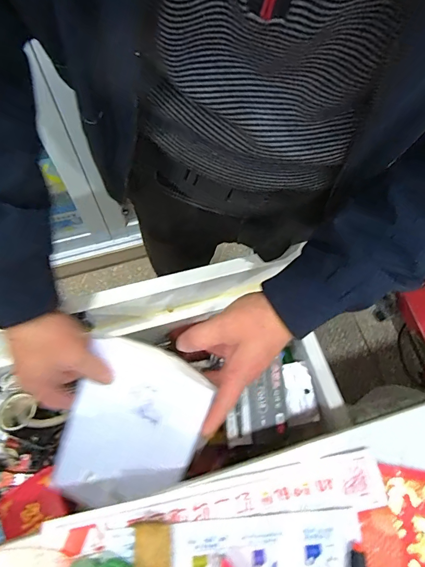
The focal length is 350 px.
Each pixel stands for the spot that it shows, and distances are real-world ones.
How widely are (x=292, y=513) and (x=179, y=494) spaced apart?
9.7cm

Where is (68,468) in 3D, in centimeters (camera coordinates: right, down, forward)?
(-16.6, 21.3, 40.4)

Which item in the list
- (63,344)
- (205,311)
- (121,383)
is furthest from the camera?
(205,311)

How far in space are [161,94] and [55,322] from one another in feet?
0.694

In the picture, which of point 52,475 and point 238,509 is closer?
point 238,509

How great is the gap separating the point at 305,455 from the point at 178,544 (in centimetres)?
12.9

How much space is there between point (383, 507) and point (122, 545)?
8.60 inches

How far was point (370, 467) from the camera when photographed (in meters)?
0.311

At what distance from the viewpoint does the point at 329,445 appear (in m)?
0.321

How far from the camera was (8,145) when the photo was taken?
278 millimetres

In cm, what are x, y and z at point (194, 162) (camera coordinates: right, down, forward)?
(-1.6, -10.8, 31.3)

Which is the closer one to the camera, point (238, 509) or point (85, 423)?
point (238, 509)

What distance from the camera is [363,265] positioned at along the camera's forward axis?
283mm

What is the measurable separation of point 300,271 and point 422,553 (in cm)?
25.2

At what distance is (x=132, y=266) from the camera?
125.0 centimetres

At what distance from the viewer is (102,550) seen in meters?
0.278

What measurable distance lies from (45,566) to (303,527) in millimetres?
206

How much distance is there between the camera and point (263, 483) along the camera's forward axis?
1.000 feet

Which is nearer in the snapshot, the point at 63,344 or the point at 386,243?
the point at 386,243

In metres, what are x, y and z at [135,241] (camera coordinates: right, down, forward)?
(-0.270, -0.146, 1.223)

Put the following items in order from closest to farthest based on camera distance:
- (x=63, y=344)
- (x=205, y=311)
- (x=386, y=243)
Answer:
(x=386, y=243), (x=63, y=344), (x=205, y=311)

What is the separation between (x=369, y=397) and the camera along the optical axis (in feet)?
3.112

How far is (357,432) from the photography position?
326mm
